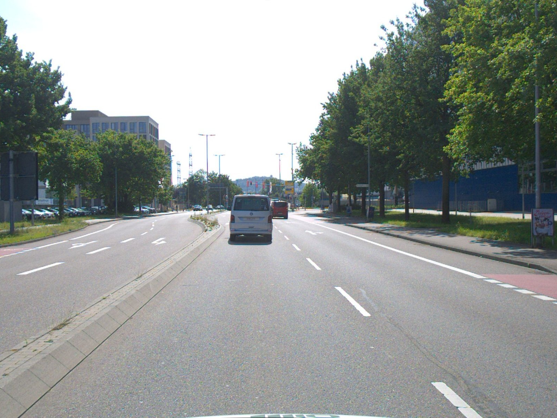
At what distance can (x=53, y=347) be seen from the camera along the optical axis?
5.39 m

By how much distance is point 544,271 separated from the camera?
1382cm

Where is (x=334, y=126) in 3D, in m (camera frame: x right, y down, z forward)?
(5.75, -8.06, 57.57)

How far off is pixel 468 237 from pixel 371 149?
2648 centimetres

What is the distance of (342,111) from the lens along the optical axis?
57161 millimetres

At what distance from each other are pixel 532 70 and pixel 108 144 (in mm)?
62252

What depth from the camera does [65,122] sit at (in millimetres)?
38327

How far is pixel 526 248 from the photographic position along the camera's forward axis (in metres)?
18.7

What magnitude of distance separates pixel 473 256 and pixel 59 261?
1282 cm

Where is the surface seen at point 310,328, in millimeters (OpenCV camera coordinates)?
(397, 1436, 7094)

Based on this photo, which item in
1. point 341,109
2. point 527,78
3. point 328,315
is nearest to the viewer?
point 328,315

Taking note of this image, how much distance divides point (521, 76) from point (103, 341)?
17265 millimetres

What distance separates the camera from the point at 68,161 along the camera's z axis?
180ft

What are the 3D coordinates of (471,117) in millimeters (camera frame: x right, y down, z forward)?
(8549, -3863, 25134)

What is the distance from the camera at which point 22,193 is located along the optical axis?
33.3 m

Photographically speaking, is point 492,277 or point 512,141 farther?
point 512,141

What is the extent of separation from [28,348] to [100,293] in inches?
186

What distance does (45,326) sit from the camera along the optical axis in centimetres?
720

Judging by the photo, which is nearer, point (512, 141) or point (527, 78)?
point (527, 78)

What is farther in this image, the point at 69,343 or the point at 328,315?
the point at 328,315

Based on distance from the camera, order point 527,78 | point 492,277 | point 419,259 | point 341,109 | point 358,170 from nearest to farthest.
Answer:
point 492,277
point 419,259
point 527,78
point 341,109
point 358,170

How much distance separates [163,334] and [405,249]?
14876 millimetres

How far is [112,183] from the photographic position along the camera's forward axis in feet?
251
